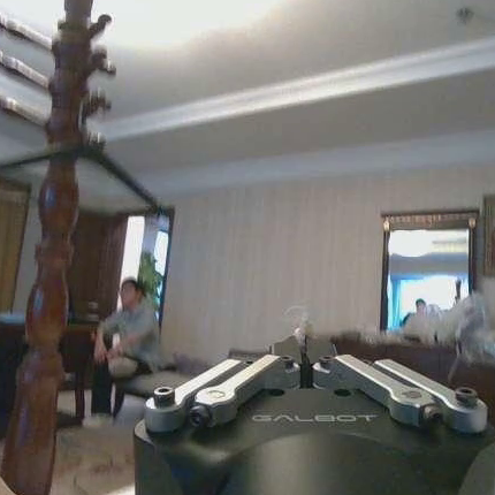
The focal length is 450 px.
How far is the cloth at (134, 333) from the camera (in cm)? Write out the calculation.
Real size ~ 56.7 cm
Endpoints: (124, 310), (150, 369)
Apparent size = sqrt((150 - 124)**2 + (369 - 310)**2) = 64 px
Depth = focal length * real size / apparent size = 450 * 56.7 / 64 = 398.7 cm
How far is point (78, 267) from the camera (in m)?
4.93
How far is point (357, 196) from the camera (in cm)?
392.8
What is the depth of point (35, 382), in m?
0.91
